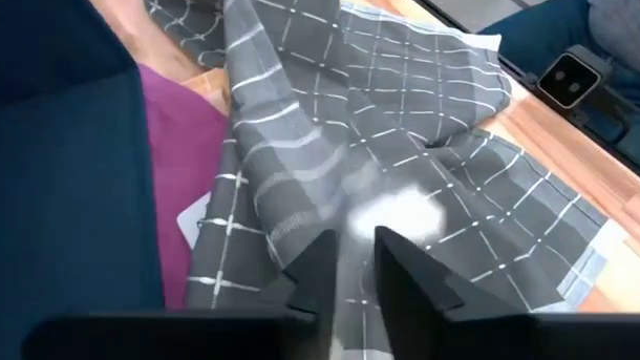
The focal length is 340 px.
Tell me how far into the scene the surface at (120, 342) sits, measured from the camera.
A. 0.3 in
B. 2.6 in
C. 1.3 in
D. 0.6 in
C

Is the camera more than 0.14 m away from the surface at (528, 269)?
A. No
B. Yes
B

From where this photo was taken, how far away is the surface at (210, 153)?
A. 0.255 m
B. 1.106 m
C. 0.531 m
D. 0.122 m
A

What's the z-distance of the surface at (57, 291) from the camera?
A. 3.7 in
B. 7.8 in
B

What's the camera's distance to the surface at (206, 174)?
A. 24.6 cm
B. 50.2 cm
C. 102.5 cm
A

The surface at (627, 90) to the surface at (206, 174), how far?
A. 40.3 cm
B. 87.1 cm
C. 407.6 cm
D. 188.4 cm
B

